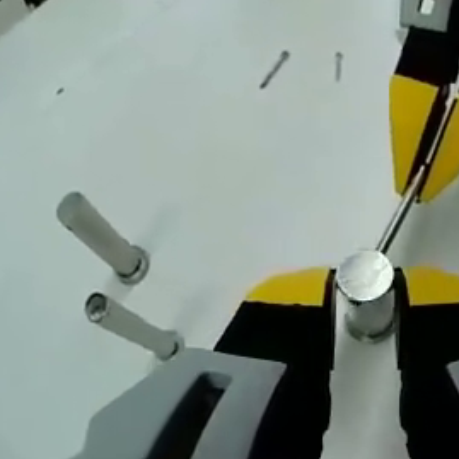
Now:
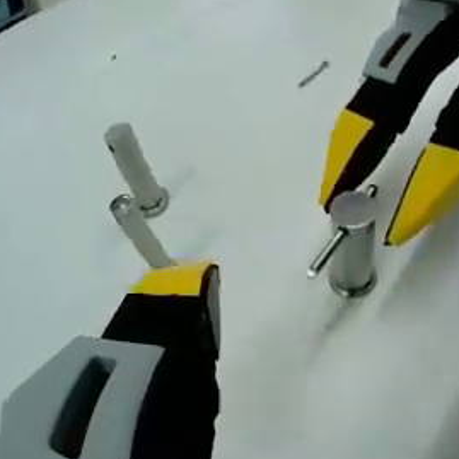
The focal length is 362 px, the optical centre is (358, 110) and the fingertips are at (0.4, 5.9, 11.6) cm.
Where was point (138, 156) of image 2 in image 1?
[101, 225]
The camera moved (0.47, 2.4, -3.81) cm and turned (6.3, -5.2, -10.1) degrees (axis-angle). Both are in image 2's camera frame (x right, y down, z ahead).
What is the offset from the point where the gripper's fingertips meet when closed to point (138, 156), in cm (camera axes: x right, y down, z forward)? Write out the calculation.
Match in image 1: (101, 225)
Lens distortion: too large to triangulate
Estimated depth: about 18.9 cm
Right of the camera: about -13.3 cm
Down from the camera: about 2.8 cm
Offset = (right, down, depth) - fingertips = (-13.3, 2.8, 18.9) - (0.4, 5.9, 11.6) = (-13.7, -3.1, 7.3) cm
Would closing now pinch that exact spot? no
